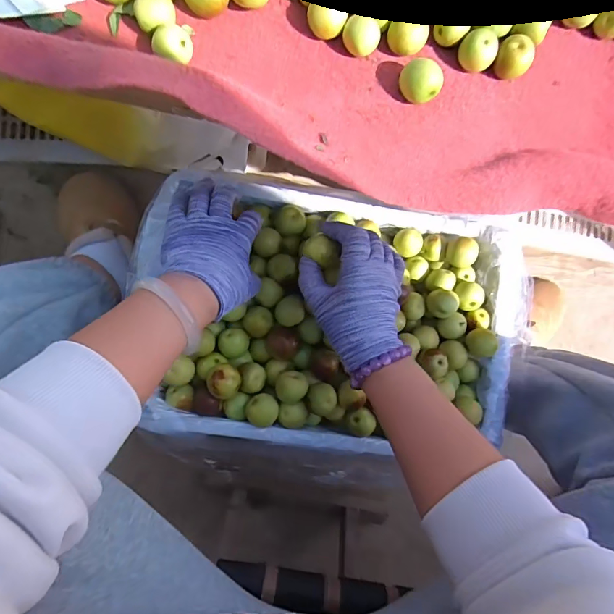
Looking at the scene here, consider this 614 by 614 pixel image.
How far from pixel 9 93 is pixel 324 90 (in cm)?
36.8

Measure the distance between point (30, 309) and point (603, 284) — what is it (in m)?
0.866

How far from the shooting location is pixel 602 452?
394 millimetres

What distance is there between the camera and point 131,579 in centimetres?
30.2

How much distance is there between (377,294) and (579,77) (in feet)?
0.926

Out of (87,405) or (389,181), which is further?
(389,181)

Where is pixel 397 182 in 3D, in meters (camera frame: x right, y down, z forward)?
(0.078, -0.107, 0.359)

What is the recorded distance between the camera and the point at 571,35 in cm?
40.1

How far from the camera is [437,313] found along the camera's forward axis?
47.8cm

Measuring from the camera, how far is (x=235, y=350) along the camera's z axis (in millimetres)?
466

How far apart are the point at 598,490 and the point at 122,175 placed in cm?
70.3

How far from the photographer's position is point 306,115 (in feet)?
1.162

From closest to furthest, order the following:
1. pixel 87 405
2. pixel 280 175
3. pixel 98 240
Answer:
pixel 87 405 < pixel 98 240 < pixel 280 175

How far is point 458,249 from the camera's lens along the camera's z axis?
48.5 cm

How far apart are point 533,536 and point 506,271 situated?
318 millimetres

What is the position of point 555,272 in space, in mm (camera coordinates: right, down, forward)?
(447, -62, 752)

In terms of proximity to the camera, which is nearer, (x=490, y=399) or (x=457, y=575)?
(x=457, y=575)

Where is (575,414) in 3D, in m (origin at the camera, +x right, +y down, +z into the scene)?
(0.279, 0.111, 0.433)

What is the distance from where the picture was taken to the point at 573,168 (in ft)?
1.149

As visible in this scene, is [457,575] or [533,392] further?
[533,392]

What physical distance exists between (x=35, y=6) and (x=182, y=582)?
0.465 meters

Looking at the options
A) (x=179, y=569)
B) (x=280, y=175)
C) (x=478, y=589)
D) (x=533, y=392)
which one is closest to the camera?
(x=478, y=589)

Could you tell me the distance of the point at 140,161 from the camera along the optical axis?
58.2 cm
